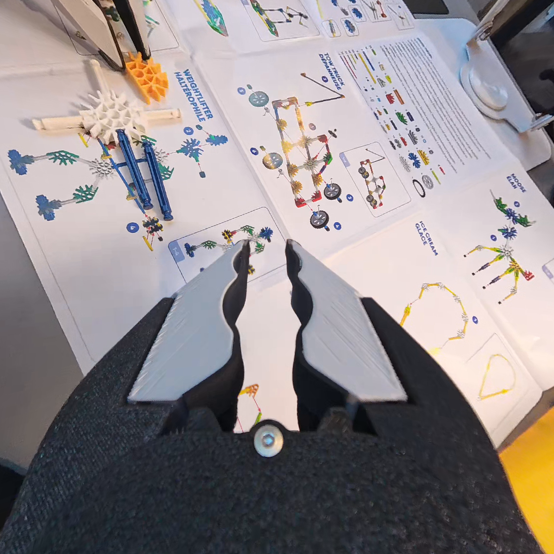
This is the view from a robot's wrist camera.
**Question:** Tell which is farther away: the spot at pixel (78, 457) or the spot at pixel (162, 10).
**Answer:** the spot at pixel (162, 10)

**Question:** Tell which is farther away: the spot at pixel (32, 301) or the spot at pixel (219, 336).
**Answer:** the spot at pixel (32, 301)

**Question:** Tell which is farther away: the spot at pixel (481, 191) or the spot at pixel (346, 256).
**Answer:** the spot at pixel (481, 191)

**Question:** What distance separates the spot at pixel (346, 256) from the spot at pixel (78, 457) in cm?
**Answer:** about 18.9 centimetres

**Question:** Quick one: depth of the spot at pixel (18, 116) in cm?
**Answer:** about 14.9 centimetres

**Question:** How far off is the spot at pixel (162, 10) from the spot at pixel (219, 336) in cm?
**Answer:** about 26.6 centimetres

